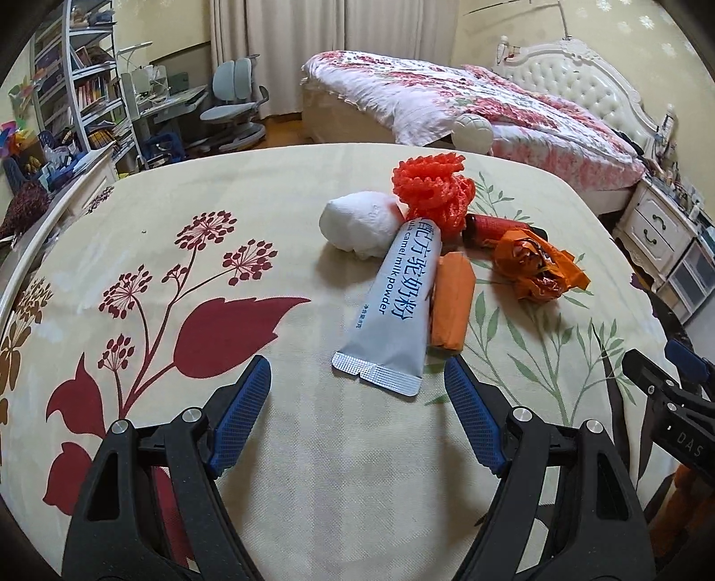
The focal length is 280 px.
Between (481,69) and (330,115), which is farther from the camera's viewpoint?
(481,69)

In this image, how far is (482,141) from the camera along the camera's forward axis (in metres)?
0.47

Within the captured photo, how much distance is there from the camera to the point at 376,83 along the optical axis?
746mm

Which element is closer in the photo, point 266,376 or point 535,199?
point 266,376

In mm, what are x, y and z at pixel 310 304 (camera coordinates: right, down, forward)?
(-27, 9, 155)

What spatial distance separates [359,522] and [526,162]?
2.696 ft

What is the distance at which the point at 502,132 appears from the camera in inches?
20.68

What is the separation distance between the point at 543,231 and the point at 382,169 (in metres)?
0.17

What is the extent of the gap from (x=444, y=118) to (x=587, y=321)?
0.53 metres

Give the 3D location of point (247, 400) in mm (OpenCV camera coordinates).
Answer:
(-41, 41, 91)

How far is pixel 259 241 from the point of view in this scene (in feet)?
0.63

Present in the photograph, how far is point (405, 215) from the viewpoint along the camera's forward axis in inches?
6.60

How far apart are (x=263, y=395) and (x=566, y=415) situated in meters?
0.16

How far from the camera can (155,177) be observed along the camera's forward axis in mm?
286

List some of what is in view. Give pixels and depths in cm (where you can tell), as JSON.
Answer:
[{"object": "white tissue ball", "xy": [357, 221], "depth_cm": 14.9}, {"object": "pale ball", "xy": [471, 132], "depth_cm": 45.8}, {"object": "red foam net", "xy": [431, 190]}, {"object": "orange packet", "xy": [452, 306], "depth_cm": 13.2}, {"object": "crumpled orange wrapper", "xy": [534, 264], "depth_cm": 13.6}, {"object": "floral tablecloth", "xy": [250, 223], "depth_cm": 20.6}]

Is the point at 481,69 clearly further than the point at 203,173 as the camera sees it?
Yes

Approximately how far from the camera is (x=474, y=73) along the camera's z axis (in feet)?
5.46

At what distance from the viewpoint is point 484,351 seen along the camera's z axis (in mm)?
136
